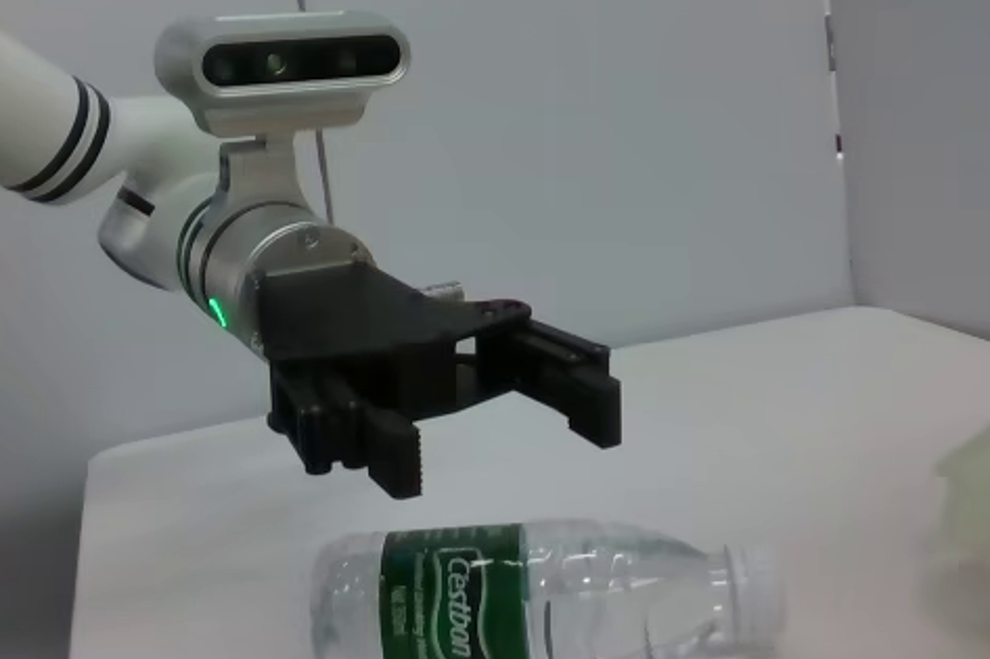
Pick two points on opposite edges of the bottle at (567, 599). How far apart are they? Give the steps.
Real size ≈ 18.7 cm
Edges: (312, 599), (781, 599)
Size in pixels = 781 − 312 = 469 px
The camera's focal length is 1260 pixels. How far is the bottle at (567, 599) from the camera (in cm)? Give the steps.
Distance = focal length × real size ÷ size in pixels = 1260 × 18.7 ÷ 469 = 50.2 cm
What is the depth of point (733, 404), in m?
0.809
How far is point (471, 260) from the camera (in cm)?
94.5
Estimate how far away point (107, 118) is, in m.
0.564
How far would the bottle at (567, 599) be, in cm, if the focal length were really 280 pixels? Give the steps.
Distance = focal length × real size ÷ size in pixels = 280 × 18.7 ÷ 469 = 11.2 cm
